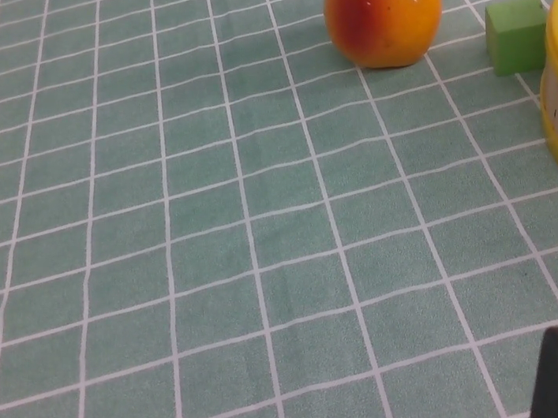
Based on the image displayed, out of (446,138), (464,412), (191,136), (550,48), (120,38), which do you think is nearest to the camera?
(464,412)

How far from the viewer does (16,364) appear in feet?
1.247

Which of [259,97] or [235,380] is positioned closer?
[235,380]

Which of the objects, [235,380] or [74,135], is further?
[74,135]

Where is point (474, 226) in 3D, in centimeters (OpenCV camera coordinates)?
(10.3, 0.9, 37.2)

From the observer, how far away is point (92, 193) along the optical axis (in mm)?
463

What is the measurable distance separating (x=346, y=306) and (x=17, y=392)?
17.0 centimetres

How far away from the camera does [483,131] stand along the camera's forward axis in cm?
42.0

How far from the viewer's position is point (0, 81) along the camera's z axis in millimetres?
589

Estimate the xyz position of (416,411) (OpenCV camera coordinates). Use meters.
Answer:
(0.060, 0.088, 0.309)

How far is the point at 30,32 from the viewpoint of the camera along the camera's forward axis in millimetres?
637

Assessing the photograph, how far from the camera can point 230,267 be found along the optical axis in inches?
15.42

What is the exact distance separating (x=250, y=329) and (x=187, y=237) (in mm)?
81

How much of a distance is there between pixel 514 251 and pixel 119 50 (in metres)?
0.366

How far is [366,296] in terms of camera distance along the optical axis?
0.357 metres

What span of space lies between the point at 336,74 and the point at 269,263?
16.8cm

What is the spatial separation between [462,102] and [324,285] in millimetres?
159

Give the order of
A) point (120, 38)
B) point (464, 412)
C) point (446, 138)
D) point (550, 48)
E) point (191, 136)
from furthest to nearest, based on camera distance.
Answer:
point (120, 38) → point (191, 136) → point (446, 138) → point (550, 48) → point (464, 412)

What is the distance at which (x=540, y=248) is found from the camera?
35.2 centimetres

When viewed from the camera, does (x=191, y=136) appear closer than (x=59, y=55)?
Yes

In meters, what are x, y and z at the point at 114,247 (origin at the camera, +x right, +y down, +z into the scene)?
(-0.096, 0.022, 0.424)

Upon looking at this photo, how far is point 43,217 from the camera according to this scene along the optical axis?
45.8 centimetres

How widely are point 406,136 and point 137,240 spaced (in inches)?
6.81
